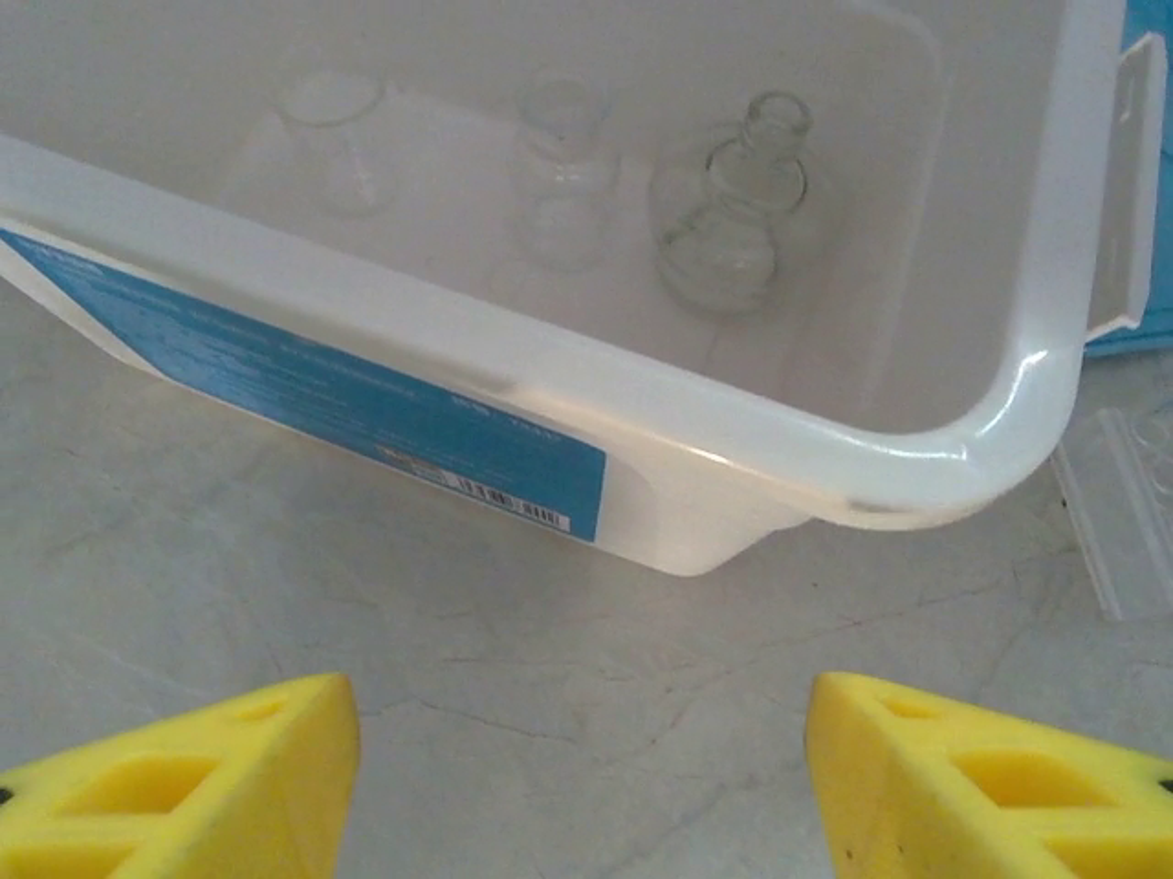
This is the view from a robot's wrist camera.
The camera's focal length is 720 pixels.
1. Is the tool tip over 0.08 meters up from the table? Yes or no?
Yes.
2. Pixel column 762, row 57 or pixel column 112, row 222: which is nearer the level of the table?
It's pixel column 762, row 57.
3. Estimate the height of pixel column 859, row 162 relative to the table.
It's 0.054 meters up.
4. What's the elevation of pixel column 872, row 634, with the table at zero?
It's 0.000 meters up.
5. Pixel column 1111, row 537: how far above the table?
It's 0.017 meters up.
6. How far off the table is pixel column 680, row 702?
Its height is 0.000 meters.
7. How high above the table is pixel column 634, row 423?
It's 0.170 meters up.
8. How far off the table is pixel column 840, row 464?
Its height is 0.172 meters.
